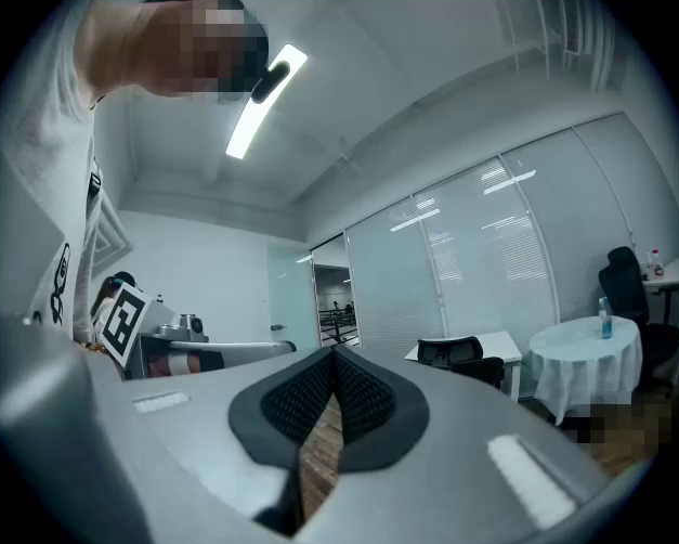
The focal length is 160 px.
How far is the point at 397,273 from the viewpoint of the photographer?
6.280ft

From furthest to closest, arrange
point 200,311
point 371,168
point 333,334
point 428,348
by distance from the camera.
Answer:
point 333,334
point 371,168
point 200,311
point 428,348

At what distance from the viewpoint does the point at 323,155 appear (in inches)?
85.26

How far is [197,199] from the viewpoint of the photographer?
1860 millimetres

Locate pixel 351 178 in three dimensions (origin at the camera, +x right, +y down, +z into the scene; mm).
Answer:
(198, -1540, 2458)

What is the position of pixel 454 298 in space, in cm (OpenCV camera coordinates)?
(116.3, 27.3, 145.5)

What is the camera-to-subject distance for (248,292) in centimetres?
221.9

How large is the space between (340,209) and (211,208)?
204.9 cm

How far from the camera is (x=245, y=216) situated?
2371 millimetres

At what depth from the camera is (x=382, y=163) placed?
206.8cm

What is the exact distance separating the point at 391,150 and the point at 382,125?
16.68 inches

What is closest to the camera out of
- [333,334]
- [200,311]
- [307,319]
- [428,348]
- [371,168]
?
[428,348]

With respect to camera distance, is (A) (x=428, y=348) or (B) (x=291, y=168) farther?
(B) (x=291, y=168)

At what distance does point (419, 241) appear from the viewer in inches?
68.91

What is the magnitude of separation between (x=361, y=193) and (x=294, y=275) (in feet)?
5.812

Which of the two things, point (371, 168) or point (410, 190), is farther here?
point (371, 168)

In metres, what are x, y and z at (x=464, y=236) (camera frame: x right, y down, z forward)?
(1.273, -0.354, 1.417)

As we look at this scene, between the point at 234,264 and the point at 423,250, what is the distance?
2526 mm

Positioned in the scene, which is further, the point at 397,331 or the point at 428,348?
the point at 397,331

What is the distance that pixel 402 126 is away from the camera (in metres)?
1.821

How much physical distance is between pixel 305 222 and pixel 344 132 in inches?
72.58

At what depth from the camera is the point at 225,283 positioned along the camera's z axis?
201.4 cm

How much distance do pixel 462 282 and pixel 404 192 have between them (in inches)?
50.27
